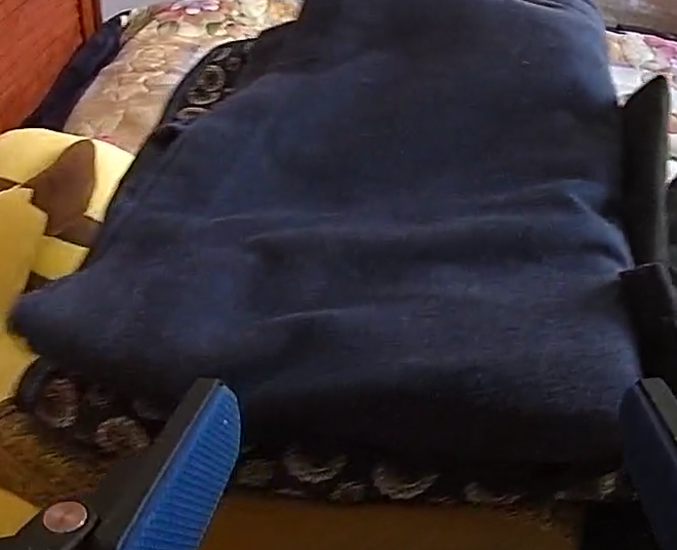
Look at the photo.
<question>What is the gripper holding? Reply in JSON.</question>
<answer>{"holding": null}</answer>
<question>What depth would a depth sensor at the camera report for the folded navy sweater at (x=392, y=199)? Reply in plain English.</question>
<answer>It's about 190 mm away.</answer>
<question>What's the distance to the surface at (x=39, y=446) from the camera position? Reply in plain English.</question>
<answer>161 mm or so.</answer>
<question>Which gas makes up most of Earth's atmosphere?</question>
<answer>Nitrogen</answer>
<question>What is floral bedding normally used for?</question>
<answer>Covering a bed for sleeping</answer>
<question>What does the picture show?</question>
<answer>A dark navy piece of fabric lies on top of a dark patterned cloth, with floral bedding and a yellow and brown item behind it, and blue and black gripper jaws in front.</answer>
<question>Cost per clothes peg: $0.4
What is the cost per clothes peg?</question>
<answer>Each clothes peg costs $0.4.</answer>
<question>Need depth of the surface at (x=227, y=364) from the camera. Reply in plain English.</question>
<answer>Roughly 139 mm from the viewpoint.</answer>
